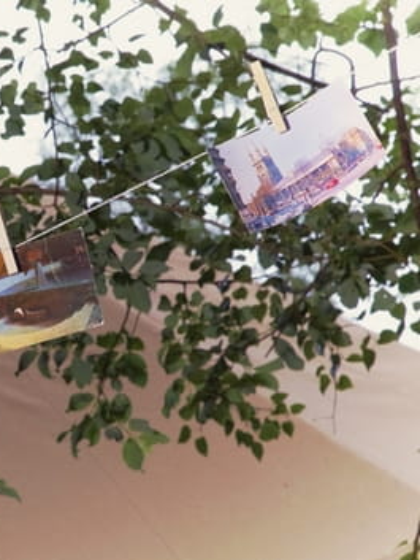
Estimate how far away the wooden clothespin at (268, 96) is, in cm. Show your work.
Edges: (252, 61), (282, 132)
True size ≈ 7.0 cm
Apparent size = √((282 - 252)² + (132 - 61)²) = 77 px
Focal length ≈ 2820 px
Depth = focal length × true size / apparent size = 2820 × 7.0 / 77 = 256.4 cm
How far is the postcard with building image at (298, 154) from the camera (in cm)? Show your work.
Edges: (230, 198), (370, 123)
True size ≈ 14.5 cm
Apparent size = √((370 - 230)² + (198 - 123)²) = 159 px
Depth = focal length × true size / apparent size = 2820 × 14.5 / 159 = 257.2 cm
